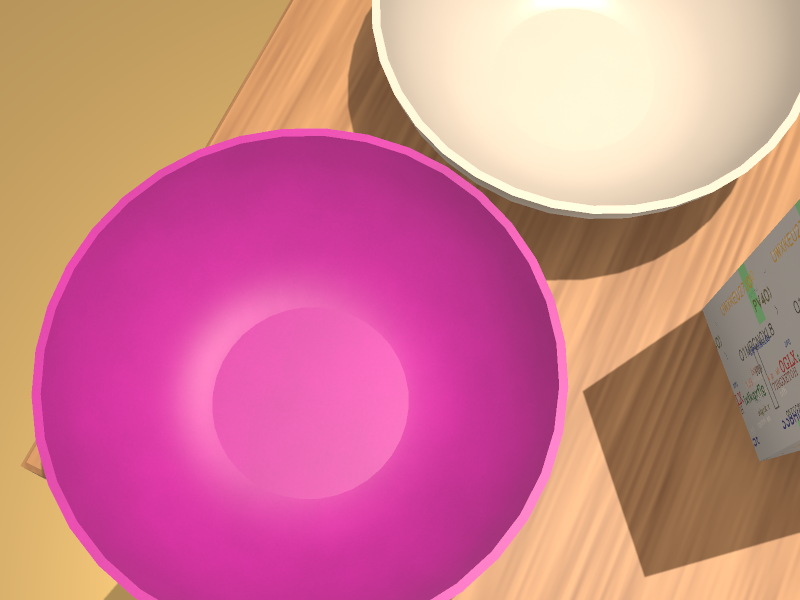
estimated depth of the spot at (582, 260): 42.7 cm
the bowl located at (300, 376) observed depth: 40.7 cm
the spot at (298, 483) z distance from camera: 39.5 cm
